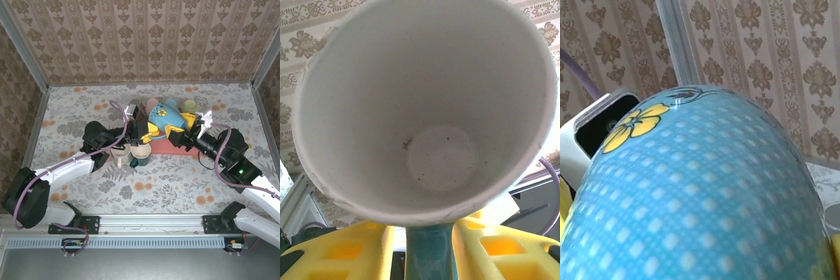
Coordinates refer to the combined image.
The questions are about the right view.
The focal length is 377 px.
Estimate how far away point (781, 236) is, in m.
0.070
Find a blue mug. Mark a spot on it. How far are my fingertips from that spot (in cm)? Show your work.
Where the fingertips would meet: pixel (687, 258), depth ~ 9.3 cm
Blue mug: pixel (690, 241), depth ~ 6.4 cm
Ahead = object depth - fingertip depth = 6.4 - 9.3 = -2.9 cm
Right of the fingertips ~ 0.0 cm
Down from the fingertips ~ -1.4 cm
Distance = sqrt(ahead**2 + right**2 + down**2) = sqrt((-2.9)**2 + 0.0**2 + (-1.4)**2) = 3.2 cm
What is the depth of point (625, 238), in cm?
6.8
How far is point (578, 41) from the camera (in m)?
0.782
